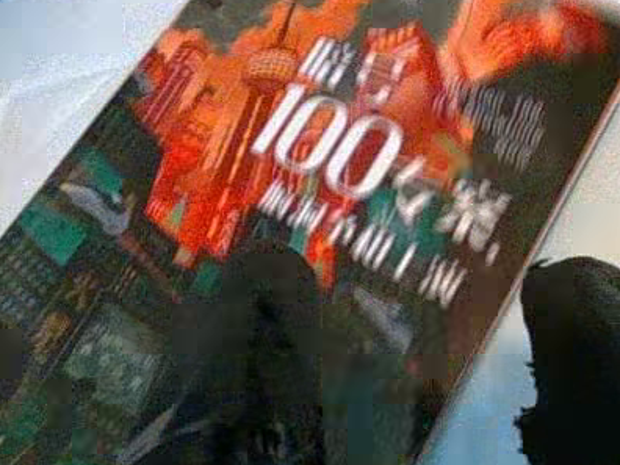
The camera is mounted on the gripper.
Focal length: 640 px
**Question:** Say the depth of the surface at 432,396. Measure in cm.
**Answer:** 14.3 centimetres.

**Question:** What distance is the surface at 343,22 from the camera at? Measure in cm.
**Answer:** 19.0 centimetres.

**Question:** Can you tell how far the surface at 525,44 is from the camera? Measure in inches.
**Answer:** 6.6 inches.

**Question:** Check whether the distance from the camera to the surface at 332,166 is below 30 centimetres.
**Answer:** Yes.

